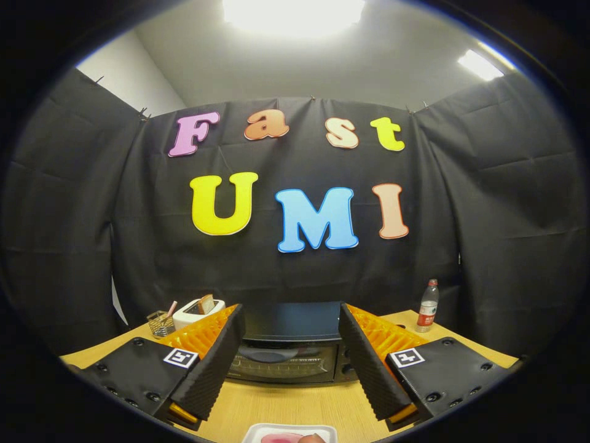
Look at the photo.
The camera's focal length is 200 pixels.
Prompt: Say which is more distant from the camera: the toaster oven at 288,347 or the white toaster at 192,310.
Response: It would be the white toaster.

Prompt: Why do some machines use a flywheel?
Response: A flywheel stores rotational energy, which helps keep the machine's speed steady.

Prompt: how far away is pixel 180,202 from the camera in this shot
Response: I'd say 77.1 cm.

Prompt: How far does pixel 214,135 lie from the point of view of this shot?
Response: The camera is 85.5 cm from pixel 214,135.

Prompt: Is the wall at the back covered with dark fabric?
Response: Yes, black fabric.

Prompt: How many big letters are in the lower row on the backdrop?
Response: Three.

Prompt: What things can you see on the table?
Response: A bottle, a toaster, a small oven, a mesh holder and a white tray.

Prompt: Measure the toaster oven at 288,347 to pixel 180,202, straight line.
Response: Around 78.2 cm.

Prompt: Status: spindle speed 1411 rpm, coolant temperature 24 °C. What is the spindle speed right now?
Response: The spindle speed is 1411 rpm.

